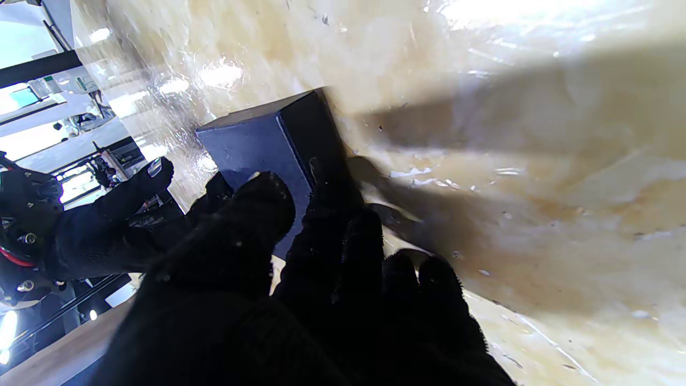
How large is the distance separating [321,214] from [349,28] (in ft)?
0.25

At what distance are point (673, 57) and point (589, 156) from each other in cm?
2.8

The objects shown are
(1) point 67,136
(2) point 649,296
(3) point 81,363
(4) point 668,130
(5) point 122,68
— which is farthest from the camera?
(1) point 67,136

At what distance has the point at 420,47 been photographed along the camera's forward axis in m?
0.10

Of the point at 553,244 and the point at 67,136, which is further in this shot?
the point at 67,136

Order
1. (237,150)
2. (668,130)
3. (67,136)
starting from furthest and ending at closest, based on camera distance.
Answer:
(67,136)
(237,150)
(668,130)

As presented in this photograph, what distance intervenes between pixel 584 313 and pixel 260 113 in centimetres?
16.1

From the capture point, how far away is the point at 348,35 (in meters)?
0.12

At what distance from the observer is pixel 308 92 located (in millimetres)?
148

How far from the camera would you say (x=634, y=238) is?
0.09m

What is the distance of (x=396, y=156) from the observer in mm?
134

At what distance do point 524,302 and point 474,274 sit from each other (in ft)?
0.07

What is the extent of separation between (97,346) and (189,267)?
3.336 feet

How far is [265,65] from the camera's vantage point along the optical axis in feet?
0.55

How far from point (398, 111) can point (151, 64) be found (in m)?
0.32

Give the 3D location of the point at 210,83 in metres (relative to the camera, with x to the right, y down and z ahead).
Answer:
(-0.103, -0.091, 0.231)

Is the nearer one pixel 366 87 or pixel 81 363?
pixel 366 87

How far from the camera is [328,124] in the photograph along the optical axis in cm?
14.8

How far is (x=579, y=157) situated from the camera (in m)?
0.08

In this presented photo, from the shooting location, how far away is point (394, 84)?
11.4 centimetres

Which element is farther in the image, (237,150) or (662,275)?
(237,150)

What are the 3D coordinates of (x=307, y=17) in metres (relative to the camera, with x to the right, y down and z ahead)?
(-0.014, -0.078, 0.126)

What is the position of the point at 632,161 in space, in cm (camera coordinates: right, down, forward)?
(7.7, -0.9, 7.5)
